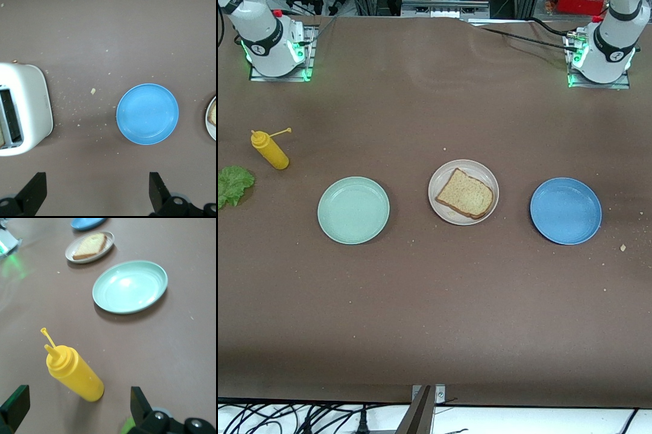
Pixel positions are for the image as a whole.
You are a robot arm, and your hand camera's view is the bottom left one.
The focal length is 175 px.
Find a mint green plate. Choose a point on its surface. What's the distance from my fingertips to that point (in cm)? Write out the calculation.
Where the fingertips would meet: pixel (81, 390), depth ≈ 16.4 cm
Mint green plate: pixel (131, 286), depth ≈ 48.5 cm
Forward = object depth - fingertip depth = 48.5 - 16.4 = 32.1 cm
Right of the fingertips ≈ 11.6 cm
Down from the fingertips ≈ -17.3 cm
Distance = sqrt(forward^2 + right^2 + down^2) = sqrt(32.1^2 + 11.6^2 + (-17.3)^2) = 38.3 cm
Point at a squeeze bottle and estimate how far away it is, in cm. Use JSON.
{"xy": [73, 373], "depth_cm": 23.6}
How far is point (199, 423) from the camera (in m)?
0.094
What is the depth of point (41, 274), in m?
0.709
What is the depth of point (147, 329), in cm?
39.1
